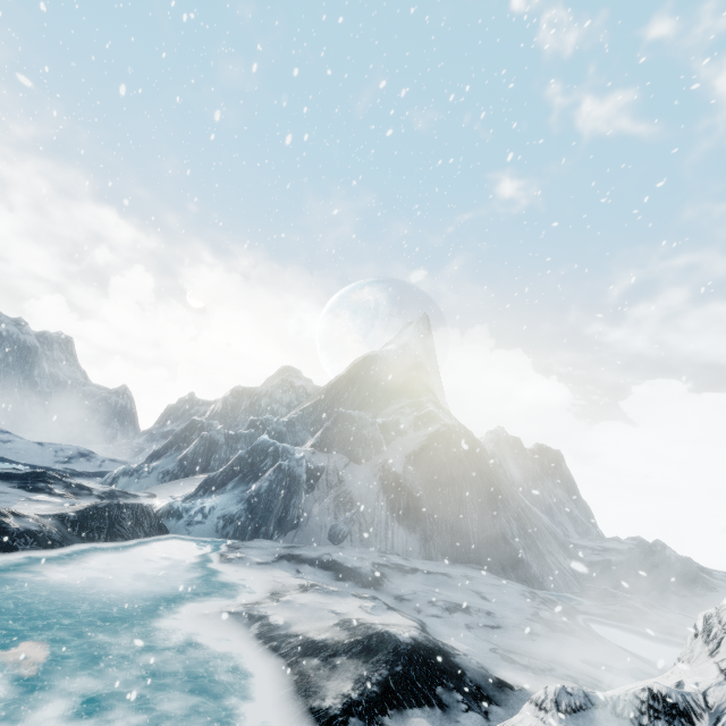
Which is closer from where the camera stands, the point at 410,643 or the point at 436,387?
the point at 410,643

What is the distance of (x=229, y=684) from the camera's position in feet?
21.6

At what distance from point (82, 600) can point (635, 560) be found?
34.6m

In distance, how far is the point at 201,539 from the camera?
18125 millimetres

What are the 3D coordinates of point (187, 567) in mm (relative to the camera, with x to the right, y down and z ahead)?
(-6465, 7553, 13391)

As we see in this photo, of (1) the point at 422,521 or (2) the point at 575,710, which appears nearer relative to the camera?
(2) the point at 575,710

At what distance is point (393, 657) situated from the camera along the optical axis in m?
7.10

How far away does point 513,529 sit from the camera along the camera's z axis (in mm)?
25219

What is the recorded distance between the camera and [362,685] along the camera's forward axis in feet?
20.9

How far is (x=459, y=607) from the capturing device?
12.8 m

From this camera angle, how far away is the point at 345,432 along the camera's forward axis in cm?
3152

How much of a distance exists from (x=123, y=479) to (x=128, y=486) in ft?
3.14

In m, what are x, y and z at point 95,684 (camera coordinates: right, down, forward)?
(-4.39, 5.28, 5.96)

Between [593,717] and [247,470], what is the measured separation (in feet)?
72.6

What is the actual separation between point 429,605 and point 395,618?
11.3ft

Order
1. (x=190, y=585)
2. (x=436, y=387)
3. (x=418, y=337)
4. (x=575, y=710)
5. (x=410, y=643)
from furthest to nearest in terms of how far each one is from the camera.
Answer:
(x=418, y=337) → (x=436, y=387) → (x=190, y=585) → (x=410, y=643) → (x=575, y=710)

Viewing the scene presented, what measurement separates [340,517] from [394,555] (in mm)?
4574

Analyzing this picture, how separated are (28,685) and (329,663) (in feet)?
15.9

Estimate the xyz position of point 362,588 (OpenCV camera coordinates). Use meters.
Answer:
(-0.02, 8.49, 13.69)

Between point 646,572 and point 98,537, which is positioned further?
point 646,572

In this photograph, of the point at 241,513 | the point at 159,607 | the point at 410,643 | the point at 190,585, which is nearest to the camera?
the point at 410,643

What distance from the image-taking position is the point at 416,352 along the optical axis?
52969 millimetres

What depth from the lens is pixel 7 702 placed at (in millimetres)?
5223
